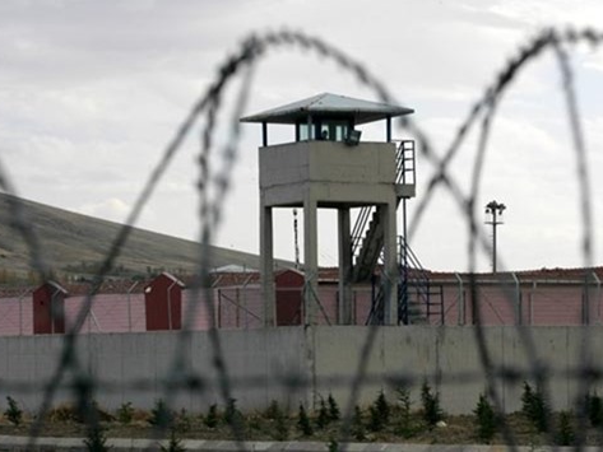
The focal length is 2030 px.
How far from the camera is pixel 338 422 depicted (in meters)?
32.6

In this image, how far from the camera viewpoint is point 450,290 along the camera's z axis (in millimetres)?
40540

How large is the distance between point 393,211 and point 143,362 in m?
5.74

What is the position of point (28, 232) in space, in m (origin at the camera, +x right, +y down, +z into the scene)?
(-1.48, 0.03, 11.04)

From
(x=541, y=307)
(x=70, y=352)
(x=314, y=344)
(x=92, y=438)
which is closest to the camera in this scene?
(x=70, y=352)

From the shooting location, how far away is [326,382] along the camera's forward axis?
35.0 metres

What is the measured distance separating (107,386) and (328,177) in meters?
7.32

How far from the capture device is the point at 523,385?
3597 centimetres

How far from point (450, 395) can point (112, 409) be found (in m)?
6.91

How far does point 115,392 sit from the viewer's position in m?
39.3

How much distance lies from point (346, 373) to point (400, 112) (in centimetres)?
512

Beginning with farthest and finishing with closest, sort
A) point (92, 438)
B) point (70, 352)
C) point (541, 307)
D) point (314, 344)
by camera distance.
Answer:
point (541, 307), point (314, 344), point (92, 438), point (70, 352)

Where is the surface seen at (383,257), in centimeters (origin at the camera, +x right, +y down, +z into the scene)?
(164, 64, 4071)

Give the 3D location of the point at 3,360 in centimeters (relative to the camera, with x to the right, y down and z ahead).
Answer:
(-631, 286, 4302)

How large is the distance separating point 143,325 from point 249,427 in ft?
45.9

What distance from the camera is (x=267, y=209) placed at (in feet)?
133

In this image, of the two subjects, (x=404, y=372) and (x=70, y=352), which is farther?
(x=404, y=372)

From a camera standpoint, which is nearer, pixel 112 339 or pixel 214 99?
pixel 214 99

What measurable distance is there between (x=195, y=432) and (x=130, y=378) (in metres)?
7.69

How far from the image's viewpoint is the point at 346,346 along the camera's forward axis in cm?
3590

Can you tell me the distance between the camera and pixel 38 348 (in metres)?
41.8

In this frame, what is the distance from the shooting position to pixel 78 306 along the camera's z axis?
47.2 m
